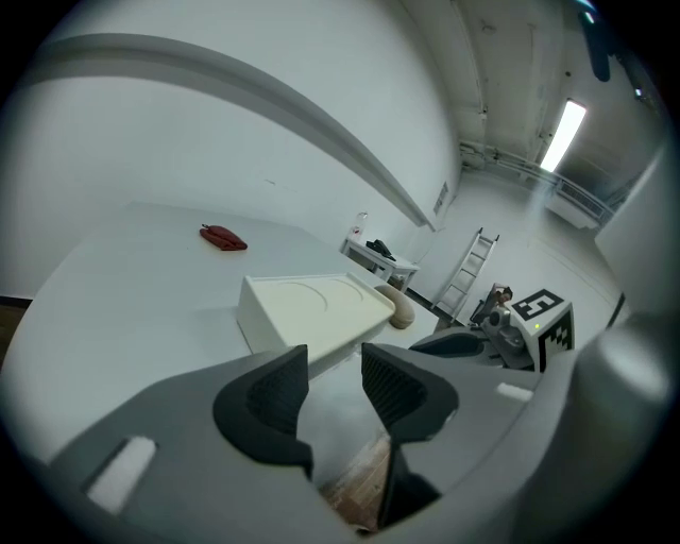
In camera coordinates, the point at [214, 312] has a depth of 213 mm.
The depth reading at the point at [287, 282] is 242 mm.
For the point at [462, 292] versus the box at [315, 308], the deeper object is the point at [462, 292].
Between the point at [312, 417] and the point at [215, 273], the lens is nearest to the point at [312, 417].
